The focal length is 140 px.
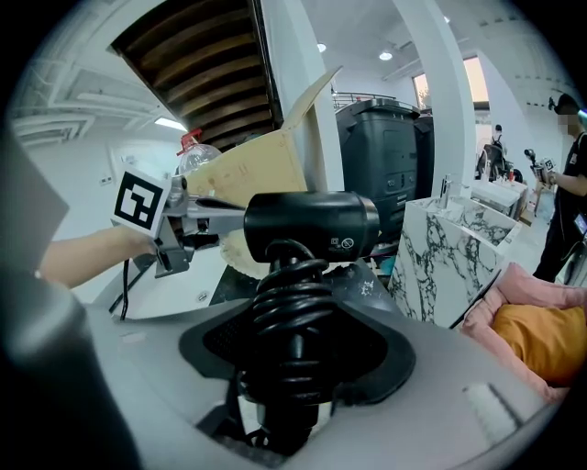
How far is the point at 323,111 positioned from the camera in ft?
1.66

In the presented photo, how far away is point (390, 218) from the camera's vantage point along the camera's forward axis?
2.693 feet

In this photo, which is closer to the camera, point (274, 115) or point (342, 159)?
point (342, 159)

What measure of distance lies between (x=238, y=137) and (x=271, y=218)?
257.2cm

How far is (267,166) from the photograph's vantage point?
1.335ft

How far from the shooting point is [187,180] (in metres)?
0.40

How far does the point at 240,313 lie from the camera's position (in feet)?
0.27

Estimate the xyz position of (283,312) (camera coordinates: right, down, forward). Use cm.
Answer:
(-0.8, 5.5, 8.7)

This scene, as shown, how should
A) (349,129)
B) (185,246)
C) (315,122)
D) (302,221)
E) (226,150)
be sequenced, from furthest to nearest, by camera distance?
(226,150)
(349,129)
(315,122)
(185,246)
(302,221)

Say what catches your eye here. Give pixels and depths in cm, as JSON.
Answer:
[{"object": "black plastic hair dryer", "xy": [312, 222], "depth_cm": 11.6}]

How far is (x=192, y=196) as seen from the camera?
7.18 inches

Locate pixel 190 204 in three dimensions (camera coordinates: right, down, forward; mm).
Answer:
(-137, -37, 153)

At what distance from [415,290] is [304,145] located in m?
1.14

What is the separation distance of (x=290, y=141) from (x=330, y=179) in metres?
0.35

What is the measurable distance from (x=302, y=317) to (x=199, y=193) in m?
0.53

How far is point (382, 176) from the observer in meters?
0.71

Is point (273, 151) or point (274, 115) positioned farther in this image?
point (274, 115)

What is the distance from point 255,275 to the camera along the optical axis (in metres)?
0.24
